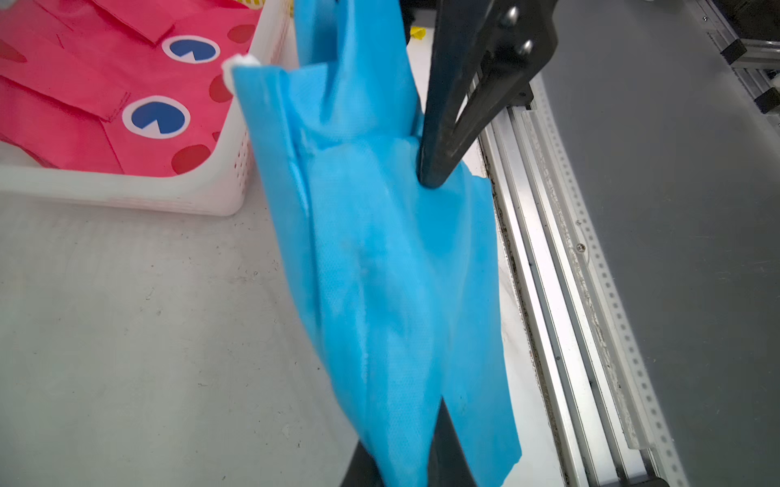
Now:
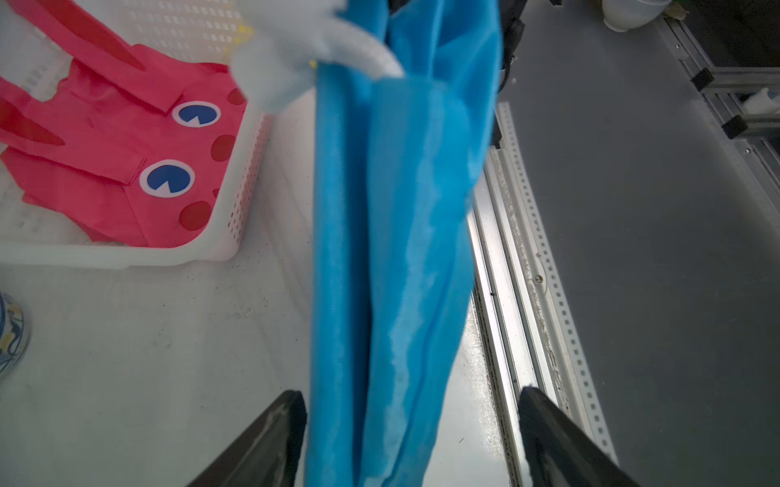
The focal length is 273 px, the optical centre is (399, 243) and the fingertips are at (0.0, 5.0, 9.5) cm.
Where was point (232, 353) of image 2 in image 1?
[236, 322]
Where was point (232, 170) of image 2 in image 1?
[237, 111]
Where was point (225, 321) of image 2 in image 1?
[227, 285]
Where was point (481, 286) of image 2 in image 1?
[518, 256]
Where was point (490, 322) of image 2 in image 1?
[529, 293]
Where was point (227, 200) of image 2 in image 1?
[231, 140]
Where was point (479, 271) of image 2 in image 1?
[515, 239]
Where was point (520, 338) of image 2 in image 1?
[562, 311]
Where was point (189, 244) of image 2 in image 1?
[182, 176]
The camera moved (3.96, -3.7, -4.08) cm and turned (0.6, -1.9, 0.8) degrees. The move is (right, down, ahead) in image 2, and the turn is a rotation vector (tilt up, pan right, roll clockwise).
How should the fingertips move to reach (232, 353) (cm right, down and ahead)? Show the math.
In image 1: (236, 322)
Lens distortion: small, but non-square pixels can throw off triangulation
Depth ≈ 27.7 cm
Right of the camera ≈ -17.0 cm
Down from the camera ≈ 10.5 cm
Offset = (right, down, depth) - fingertips = (-17.0, 10.5, 27.7) - (0.0, 5.0, 9.5) = (-17.0, 5.5, 18.2) cm
Would the fingertips close on that exact spot? no
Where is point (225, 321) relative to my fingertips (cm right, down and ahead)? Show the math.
In image 1: (227, 285)
Lens distortion: small, but non-square pixels can throw off triangulation
Depth ≈ 28.6 cm
Right of the camera ≈ -18.3 cm
Down from the camera ≈ 7.7 cm
Offset = (right, down, depth) - fingertips = (-18.3, 7.7, 28.6) - (0.0, 5.0, 9.5) = (-18.3, 2.7, 19.1) cm
Would the fingertips close on that exact spot? no
